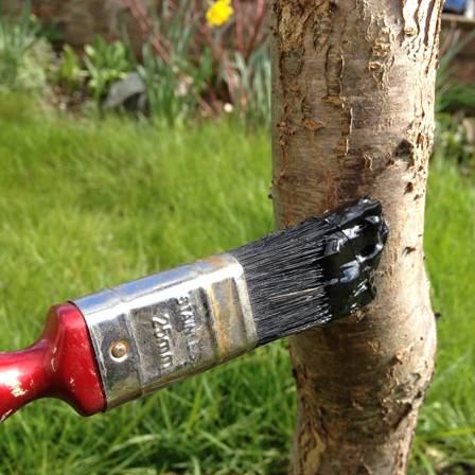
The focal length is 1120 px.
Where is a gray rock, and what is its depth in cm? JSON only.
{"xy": [126, 93], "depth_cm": 258.9}
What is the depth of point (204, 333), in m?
0.966
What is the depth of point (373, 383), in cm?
109.8
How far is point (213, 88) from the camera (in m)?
2.512
